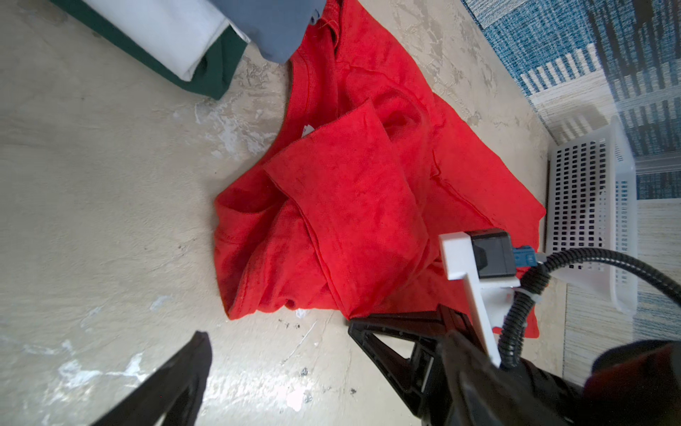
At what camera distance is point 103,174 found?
0.142 meters

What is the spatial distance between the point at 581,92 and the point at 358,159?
0.611 metres

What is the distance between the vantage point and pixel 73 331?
0.133m

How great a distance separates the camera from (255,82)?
0.639 ft

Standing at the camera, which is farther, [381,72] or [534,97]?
[534,97]

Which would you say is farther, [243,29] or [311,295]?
[311,295]

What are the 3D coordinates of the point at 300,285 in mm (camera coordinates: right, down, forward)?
(-22, 60, 192)

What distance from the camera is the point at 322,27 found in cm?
21.0

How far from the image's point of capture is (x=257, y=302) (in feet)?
0.563

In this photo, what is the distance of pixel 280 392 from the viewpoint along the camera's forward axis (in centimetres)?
19.4

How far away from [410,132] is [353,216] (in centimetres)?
11.1

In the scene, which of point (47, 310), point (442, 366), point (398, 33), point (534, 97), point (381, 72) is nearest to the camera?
point (47, 310)

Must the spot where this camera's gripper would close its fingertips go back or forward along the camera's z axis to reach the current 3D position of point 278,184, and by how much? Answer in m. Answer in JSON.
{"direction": "forward", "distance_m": 0.082}

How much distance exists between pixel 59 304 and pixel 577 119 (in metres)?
0.878

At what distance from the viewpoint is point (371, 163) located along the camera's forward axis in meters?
0.215

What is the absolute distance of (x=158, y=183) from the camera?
156 mm

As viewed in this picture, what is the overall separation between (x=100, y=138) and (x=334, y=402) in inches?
10.42

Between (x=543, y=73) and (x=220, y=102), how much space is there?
2.059 ft

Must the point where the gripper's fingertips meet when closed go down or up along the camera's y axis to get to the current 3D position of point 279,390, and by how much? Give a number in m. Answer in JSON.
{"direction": "down", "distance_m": 0.089}

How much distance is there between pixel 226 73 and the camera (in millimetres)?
176

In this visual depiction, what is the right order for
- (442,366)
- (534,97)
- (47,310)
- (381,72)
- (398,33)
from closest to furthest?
(47,310) < (442,366) < (381,72) < (398,33) < (534,97)

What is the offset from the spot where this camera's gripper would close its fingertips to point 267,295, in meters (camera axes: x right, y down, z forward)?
(-0.043, 0.010, 0.080)

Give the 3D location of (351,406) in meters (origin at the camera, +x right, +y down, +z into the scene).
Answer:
(0.023, 0.182, 0.232)

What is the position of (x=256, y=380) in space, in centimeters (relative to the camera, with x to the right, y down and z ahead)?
(-5.6, 12.6, 18.5)

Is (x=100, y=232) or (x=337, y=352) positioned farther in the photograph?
(x=337, y=352)

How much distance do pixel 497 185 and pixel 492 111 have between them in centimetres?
12.6

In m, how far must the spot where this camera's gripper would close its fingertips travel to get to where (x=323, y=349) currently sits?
0.143
